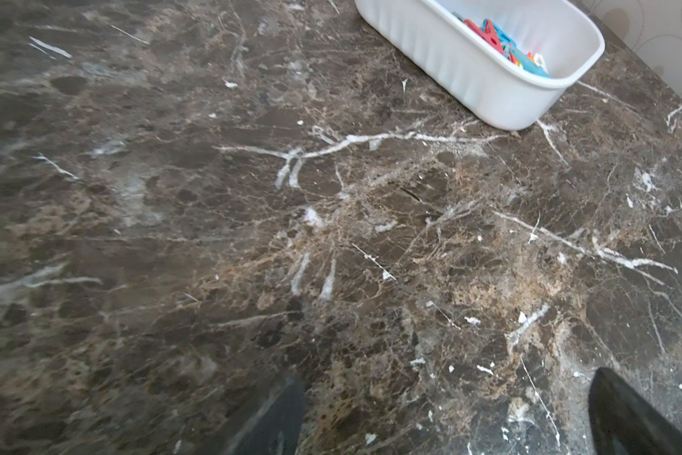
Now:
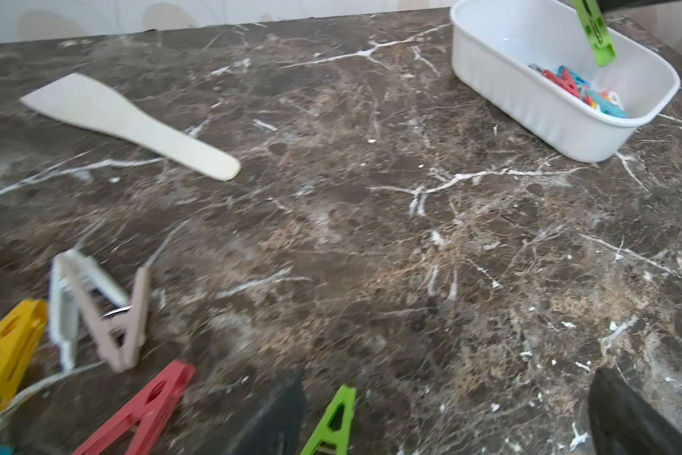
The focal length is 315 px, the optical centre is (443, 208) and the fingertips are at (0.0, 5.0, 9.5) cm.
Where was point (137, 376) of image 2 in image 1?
out of view
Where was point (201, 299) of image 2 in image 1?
out of view
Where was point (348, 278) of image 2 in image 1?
[166, 276]
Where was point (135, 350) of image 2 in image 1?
out of view
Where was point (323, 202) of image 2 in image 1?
[140, 166]
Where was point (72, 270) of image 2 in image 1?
out of view
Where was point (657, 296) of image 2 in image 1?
[570, 280]
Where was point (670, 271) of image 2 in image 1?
[584, 251]
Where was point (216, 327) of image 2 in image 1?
out of view
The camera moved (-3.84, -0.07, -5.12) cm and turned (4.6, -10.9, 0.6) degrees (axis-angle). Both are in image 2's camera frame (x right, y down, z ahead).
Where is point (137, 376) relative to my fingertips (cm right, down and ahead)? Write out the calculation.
In image 1: out of view, so can't triangulate
Depth ≈ 18.4 cm
Right of the camera ≈ -18.0 cm
Down from the camera ≈ 9.2 cm
From the fingertips = (right, down, depth) - fingertips = (-18.0, 9.2, 18.4) - (0.0, 5.0, 9.5) = (-18.0, 4.2, 8.9) cm
If I closed now, would that point be between the fingertips? no
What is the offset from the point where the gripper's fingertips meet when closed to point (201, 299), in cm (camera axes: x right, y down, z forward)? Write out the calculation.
In image 1: out of view, so can't triangulate
Depth ≈ 21.2 cm
Right of the camera ≈ -16.4 cm
Down from the camera ≈ 5.8 cm
From the fingertips = (right, down, depth) - fingertips = (-16.4, 5.8, 21.2) - (0.0, 5.0, 9.5) = (-16.4, 0.8, 11.7) cm
If I closed now, would that point be between the fingertips? no
